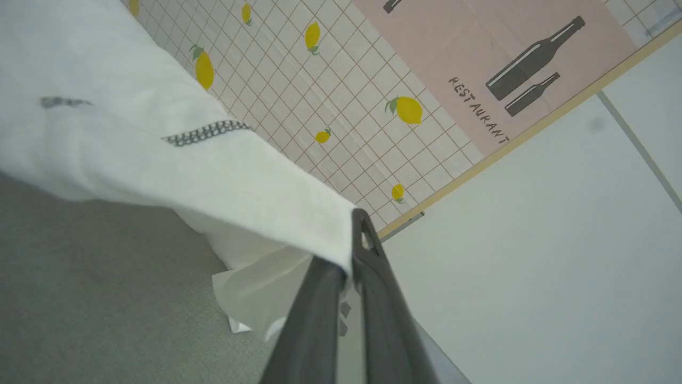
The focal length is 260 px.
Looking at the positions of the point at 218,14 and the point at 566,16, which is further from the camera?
the point at 218,14

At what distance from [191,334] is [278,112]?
57.0 centimetres

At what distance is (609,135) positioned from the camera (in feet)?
1.889

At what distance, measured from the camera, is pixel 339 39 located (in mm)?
577

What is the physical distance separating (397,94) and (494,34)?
0.666 ft

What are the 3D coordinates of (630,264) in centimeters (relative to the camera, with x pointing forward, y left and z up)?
(64.6, -75.6, -19.2)

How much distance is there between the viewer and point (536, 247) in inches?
28.42

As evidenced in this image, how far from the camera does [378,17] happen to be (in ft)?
1.760

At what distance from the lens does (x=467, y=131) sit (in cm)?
54.4

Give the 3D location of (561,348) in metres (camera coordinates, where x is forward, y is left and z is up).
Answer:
(0.784, -0.687, -0.488)

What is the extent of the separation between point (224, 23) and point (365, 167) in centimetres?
51.8

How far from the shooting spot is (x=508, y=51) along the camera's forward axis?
479 millimetres

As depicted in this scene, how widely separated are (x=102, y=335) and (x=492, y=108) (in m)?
0.639

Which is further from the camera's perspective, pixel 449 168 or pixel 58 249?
pixel 449 168

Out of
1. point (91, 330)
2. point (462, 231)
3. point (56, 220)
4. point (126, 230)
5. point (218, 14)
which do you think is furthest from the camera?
point (462, 231)

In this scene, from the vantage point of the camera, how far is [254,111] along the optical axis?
0.714m

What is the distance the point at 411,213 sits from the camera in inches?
25.16

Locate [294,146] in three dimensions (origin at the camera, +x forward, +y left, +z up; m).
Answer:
(0.703, 0.123, 0.119)

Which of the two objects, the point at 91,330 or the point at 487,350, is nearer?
the point at 91,330

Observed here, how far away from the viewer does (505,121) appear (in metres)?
0.515

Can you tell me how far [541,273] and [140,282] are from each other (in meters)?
0.925

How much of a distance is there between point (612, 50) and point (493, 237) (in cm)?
50.1

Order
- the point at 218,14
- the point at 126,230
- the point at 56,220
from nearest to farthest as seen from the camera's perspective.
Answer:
the point at 56,220, the point at 126,230, the point at 218,14
